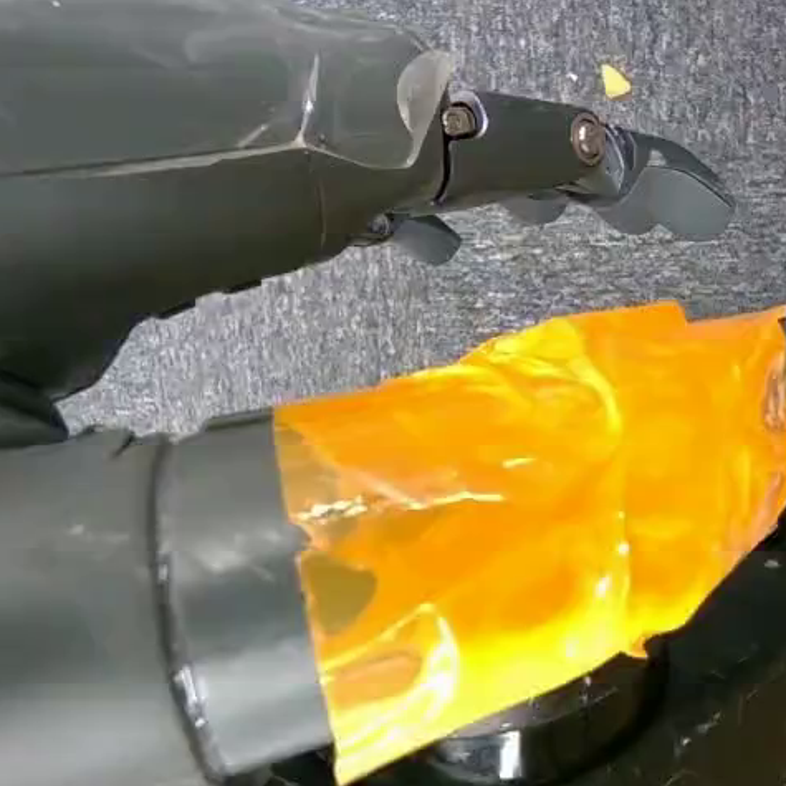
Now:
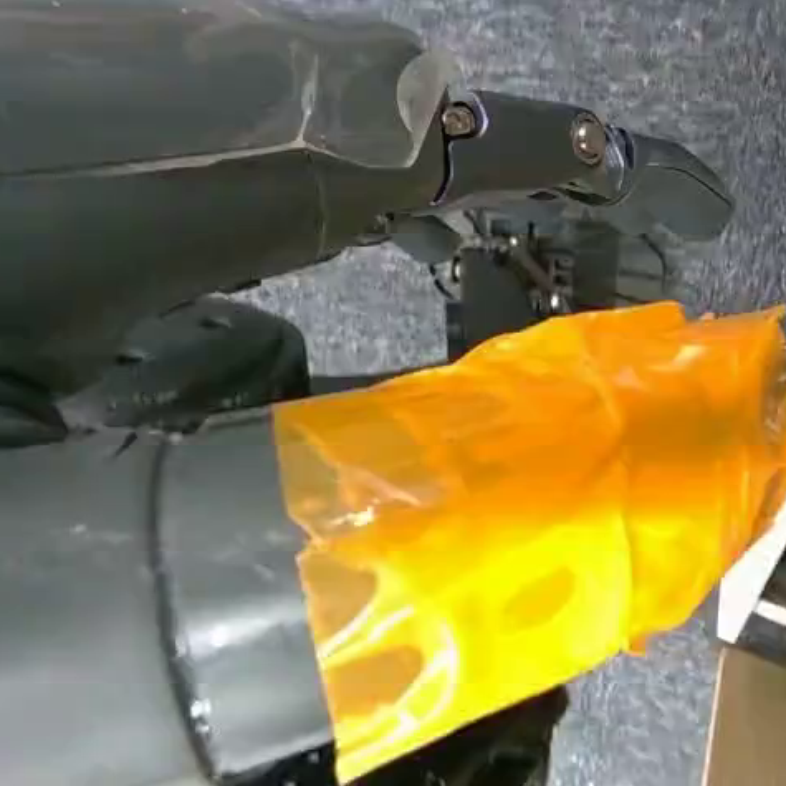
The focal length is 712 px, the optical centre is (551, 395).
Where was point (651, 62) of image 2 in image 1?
out of view
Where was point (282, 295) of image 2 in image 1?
hidden
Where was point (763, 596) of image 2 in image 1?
out of view
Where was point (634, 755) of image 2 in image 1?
out of view
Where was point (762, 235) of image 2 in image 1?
out of view
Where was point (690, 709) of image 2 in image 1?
out of view
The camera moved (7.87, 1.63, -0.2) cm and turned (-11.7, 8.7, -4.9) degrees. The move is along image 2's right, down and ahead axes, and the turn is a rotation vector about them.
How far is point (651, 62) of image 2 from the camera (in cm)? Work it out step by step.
In image 1: out of view, so can't triangulate
Estimated depth ≈ 62.7 cm
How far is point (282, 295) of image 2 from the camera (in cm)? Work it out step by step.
In image 1: hidden, so can't triangulate
Estimated depth ≈ 79.1 cm
